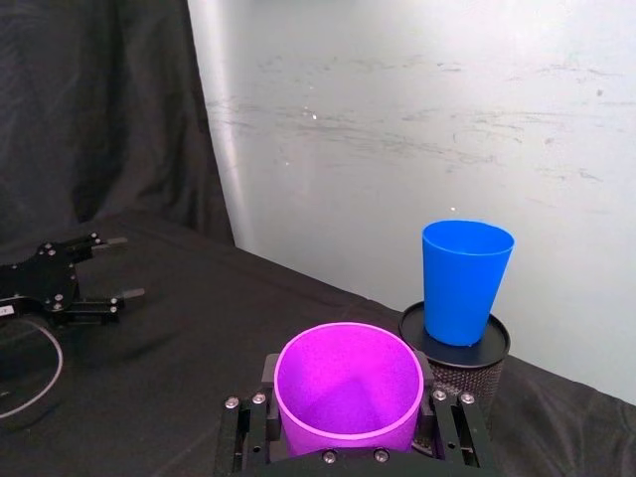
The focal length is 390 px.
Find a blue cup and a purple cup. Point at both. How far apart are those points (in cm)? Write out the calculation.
Blue cup: pixel (480, 245), depth ≈ 30.2 cm
Purple cup: pixel (348, 378), depth ≈ 16.6 cm
Gap in the image plane ≈ 12.5 cm
Depth gap = 30.2 - 16.6 = 13.6 cm
Total distance = √(gap in the image plane² + depth gap²) = √(12.5² + 13.6²) = 18.5 cm
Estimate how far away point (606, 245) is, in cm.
58.7
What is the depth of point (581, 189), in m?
0.582
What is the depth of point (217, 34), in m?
0.920
